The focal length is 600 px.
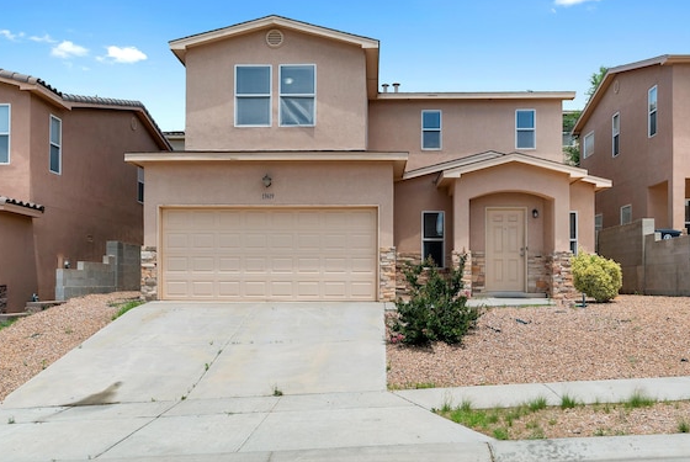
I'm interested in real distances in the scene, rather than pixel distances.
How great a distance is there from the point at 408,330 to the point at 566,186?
737 centimetres

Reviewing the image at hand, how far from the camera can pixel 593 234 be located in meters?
16.9

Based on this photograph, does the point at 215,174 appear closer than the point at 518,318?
No

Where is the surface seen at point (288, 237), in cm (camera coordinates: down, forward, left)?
(15, 1478, 137)

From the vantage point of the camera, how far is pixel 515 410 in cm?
729

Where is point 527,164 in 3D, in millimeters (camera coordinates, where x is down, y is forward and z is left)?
(-1706, 15380, -4691)

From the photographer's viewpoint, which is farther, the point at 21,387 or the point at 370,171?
the point at 370,171

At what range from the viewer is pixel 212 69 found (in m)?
15.7

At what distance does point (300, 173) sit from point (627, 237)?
10.2 m

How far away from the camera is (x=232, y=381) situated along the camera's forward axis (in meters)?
9.51

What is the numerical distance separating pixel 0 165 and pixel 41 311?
4.05 m

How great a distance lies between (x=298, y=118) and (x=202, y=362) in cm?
728

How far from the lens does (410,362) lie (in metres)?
9.81

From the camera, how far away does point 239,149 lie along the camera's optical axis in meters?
15.4

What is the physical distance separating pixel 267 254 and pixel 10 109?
26.0 ft

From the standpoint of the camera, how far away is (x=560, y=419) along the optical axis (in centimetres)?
693

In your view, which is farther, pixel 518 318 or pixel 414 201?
pixel 414 201

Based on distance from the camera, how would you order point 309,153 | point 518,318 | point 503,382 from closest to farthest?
point 503,382
point 518,318
point 309,153

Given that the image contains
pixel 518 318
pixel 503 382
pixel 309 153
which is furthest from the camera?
pixel 309 153

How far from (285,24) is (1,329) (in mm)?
9864

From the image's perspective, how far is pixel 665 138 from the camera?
1730 cm

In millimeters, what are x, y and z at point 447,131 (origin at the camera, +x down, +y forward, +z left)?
(-3182, 19191, -3282)

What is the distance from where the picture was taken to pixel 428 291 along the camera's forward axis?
37.6 ft
